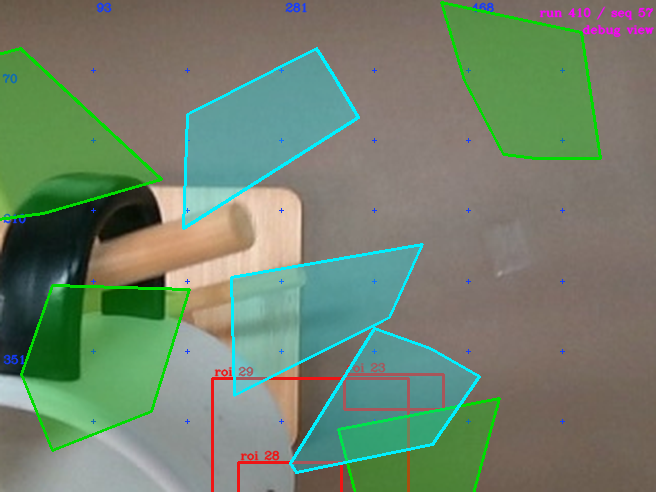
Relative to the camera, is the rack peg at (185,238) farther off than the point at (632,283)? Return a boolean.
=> False
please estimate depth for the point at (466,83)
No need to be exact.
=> 20 inches
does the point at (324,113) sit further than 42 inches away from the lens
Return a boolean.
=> False
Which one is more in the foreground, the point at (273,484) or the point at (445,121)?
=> The point at (273,484)
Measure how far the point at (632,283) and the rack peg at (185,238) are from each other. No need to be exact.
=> 15 inches
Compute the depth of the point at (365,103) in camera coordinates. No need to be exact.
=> 20 inches
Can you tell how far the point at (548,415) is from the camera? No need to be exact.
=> 19 inches
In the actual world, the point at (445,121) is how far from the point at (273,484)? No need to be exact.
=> 14 inches
